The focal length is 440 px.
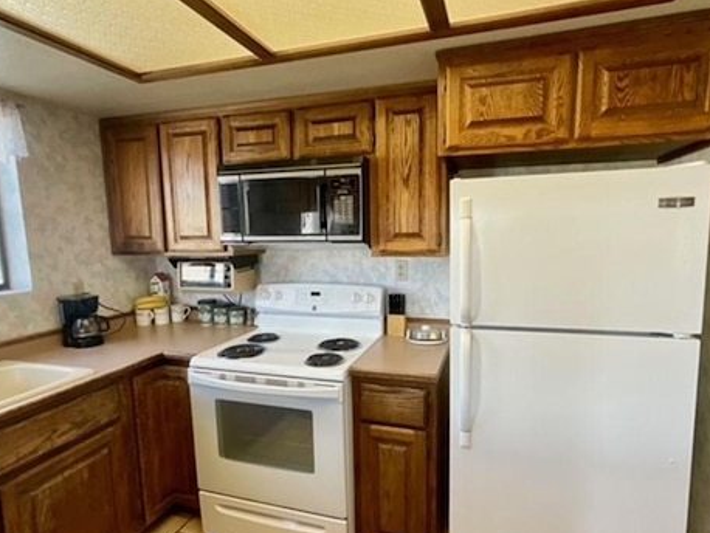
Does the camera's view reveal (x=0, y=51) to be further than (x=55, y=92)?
No

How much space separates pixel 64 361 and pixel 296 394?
1110 mm

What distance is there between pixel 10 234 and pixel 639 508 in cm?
296

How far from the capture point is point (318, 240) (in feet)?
6.99

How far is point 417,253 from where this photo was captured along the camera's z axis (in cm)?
208

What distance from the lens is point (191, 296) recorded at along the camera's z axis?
290cm

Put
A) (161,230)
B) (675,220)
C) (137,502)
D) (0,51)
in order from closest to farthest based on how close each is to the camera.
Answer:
1. (675,220)
2. (0,51)
3. (137,502)
4. (161,230)

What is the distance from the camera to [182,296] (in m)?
2.91

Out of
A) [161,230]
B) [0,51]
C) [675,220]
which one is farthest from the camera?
[161,230]

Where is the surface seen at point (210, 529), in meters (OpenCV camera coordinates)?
(-0.70, 1.28, 2.13)

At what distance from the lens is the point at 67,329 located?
92.3 inches

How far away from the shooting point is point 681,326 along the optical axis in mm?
1285

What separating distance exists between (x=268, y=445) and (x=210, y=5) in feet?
5.69

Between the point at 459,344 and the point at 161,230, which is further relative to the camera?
the point at 161,230

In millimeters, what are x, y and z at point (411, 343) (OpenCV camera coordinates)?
(287, 386, 2182)

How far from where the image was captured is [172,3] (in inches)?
54.6

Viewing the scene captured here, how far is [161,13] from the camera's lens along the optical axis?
4.73 feet

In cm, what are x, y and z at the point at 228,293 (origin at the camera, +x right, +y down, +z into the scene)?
(-78, 17, 277)

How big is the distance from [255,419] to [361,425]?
0.51 meters

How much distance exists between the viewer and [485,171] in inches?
89.6

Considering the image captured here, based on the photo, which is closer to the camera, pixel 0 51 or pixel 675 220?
pixel 675 220

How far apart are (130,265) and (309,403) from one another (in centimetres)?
169

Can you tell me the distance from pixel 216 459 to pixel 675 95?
2.34 metres
